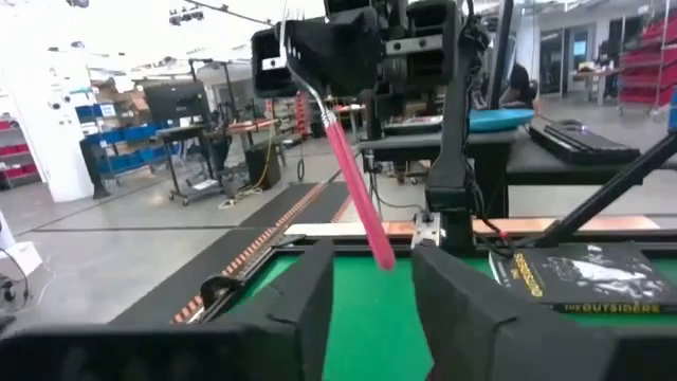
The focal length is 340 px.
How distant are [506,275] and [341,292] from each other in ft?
0.855

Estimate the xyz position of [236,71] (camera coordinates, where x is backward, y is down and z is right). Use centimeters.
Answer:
(-516.7, -185.0, -159.3)

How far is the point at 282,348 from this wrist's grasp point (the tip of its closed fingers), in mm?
64

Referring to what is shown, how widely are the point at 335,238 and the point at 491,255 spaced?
31.7 cm

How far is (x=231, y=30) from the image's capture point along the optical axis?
4963 mm

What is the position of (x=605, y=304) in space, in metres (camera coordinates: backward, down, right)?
(-0.436, 0.142, 0.340)

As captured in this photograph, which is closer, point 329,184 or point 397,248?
point 397,248

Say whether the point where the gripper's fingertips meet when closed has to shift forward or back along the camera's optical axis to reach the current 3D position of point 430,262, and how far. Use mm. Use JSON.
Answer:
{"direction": "back", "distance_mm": 23}

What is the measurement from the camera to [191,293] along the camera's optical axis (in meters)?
2.186

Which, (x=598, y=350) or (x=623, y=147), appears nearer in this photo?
(x=598, y=350)

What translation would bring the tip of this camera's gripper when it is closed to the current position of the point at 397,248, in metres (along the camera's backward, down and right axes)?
(-0.554, 0.086, 0.097)

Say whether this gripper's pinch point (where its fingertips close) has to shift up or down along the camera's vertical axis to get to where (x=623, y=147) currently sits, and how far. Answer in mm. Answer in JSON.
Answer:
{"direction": "up", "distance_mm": 128}

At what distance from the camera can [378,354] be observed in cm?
43.1

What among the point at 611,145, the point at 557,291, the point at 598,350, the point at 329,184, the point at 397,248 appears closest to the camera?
the point at 598,350

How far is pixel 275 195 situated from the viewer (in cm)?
407.6

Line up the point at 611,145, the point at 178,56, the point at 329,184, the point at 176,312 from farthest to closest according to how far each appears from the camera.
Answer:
the point at 178,56 > the point at 329,184 > the point at 176,312 > the point at 611,145

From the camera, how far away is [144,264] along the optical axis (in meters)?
2.749

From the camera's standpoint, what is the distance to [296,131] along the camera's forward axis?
5490 mm

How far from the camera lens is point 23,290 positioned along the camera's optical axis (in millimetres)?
2541

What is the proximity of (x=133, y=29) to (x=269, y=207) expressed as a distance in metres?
3.694

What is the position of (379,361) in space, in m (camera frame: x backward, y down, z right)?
(-0.418, 0.205, 0.046)

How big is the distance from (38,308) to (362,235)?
270.0 centimetres

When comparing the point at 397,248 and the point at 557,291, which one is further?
the point at 397,248

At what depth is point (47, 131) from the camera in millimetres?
4438

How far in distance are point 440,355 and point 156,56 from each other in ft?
20.085

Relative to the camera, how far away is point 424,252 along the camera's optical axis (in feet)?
0.307

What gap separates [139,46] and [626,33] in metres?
6.576
